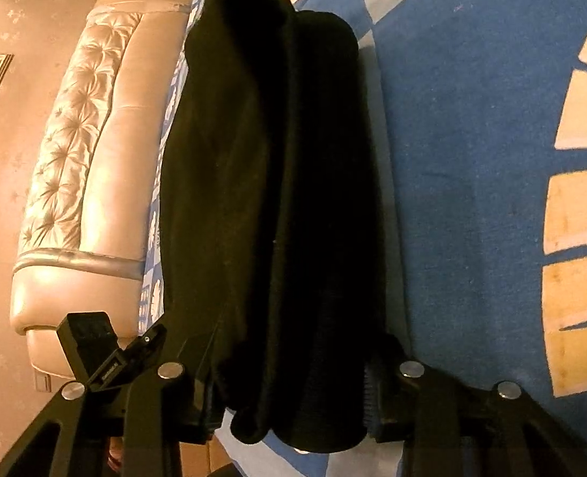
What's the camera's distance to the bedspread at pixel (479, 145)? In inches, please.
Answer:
3.1 in
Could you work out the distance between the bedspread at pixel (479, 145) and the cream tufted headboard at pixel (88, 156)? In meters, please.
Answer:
1.338 m
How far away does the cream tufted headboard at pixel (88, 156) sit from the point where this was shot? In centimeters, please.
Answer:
107.4 cm
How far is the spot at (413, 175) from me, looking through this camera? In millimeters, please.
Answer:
101 mm
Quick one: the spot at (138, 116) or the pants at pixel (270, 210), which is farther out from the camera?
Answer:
The spot at (138, 116)
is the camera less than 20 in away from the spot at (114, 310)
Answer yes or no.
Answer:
No
